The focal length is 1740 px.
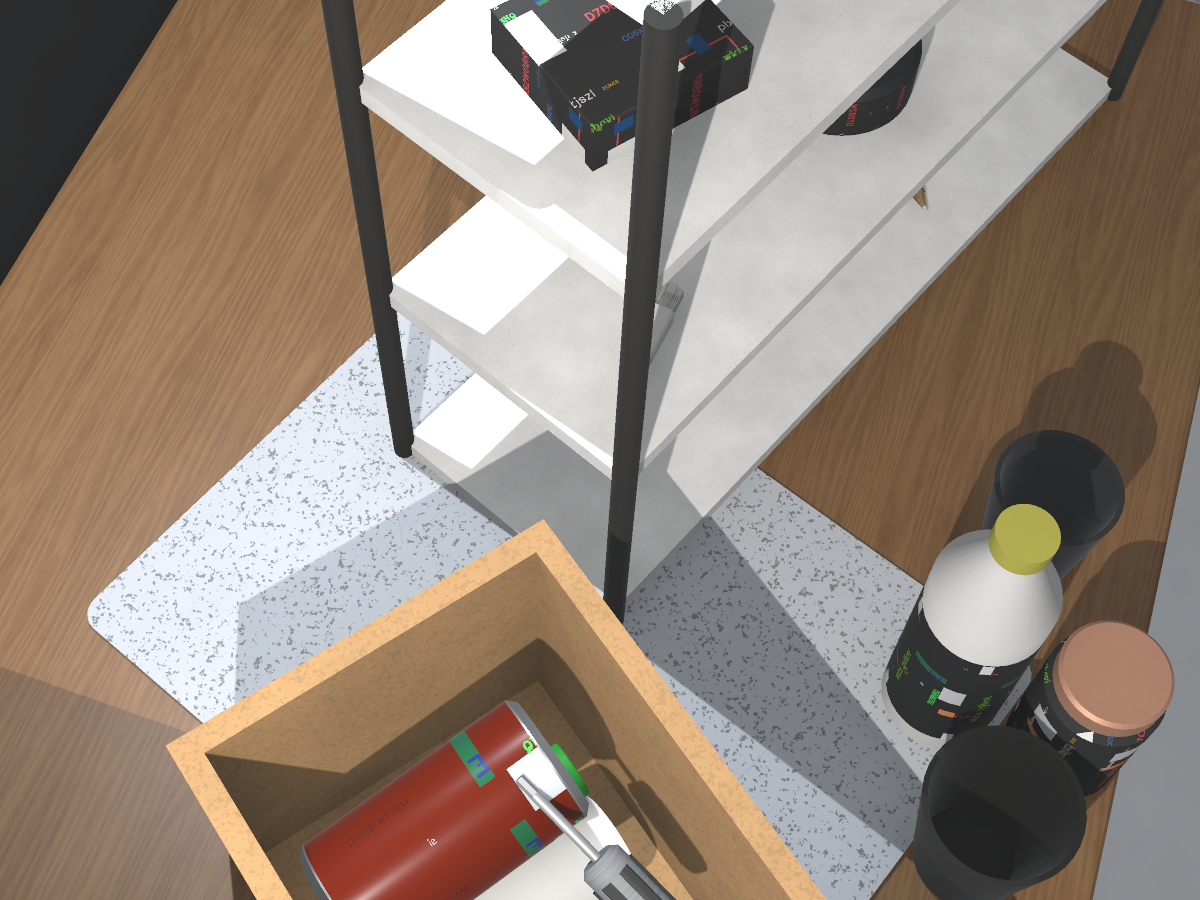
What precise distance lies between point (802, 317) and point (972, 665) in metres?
0.297

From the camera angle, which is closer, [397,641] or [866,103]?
[397,641]

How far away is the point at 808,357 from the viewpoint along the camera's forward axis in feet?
3.469

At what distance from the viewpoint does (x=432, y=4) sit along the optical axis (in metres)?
1.203

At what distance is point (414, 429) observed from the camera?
3.367 feet

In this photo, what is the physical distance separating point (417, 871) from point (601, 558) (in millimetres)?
265

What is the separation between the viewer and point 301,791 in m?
0.873

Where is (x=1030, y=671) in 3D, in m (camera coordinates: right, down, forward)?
(0.242, 0.124, 0.975)

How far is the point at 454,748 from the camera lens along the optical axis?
79.5 cm

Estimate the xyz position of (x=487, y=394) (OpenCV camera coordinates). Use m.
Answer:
(-0.067, -0.033, 1.039)

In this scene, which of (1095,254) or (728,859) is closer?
(728,859)

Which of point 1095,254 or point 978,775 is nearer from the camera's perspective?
point 978,775

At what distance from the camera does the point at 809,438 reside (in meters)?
1.046

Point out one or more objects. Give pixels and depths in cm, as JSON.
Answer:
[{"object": "cup", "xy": [996, 815], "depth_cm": 92.7}, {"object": "bottle", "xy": [975, 627], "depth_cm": 82.3}]

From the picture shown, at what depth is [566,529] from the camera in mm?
997

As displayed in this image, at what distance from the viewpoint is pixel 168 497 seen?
3.332 feet

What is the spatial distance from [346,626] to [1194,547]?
1267mm

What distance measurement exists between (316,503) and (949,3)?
461 mm
